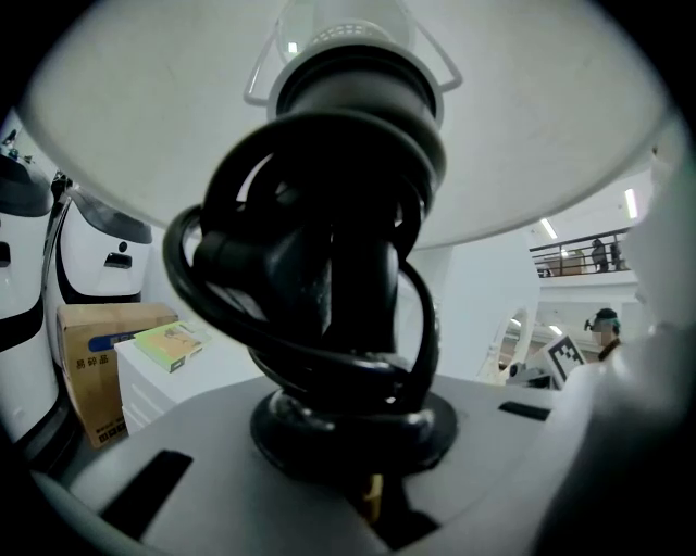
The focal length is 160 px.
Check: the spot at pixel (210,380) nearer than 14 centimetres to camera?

no

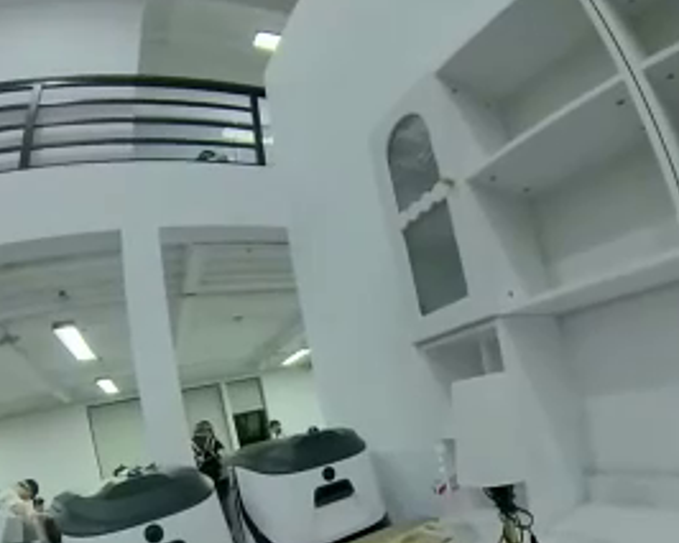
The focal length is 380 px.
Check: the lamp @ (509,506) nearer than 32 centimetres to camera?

no

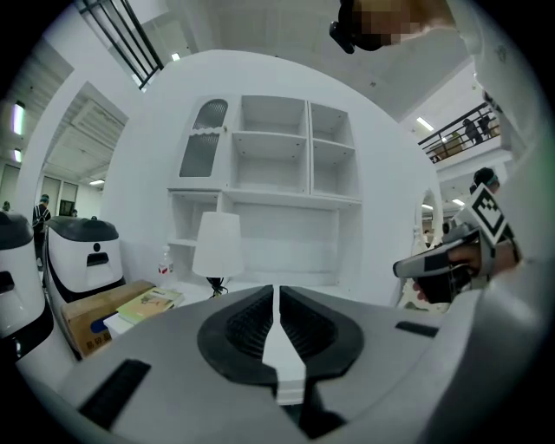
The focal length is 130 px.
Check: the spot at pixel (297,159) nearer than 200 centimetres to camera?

yes

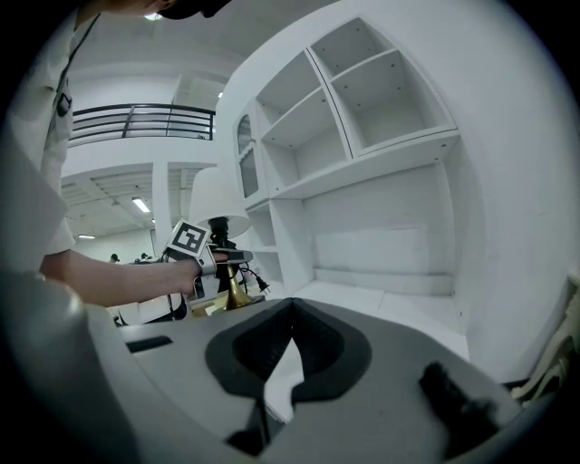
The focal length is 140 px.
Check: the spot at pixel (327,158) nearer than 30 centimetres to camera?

no

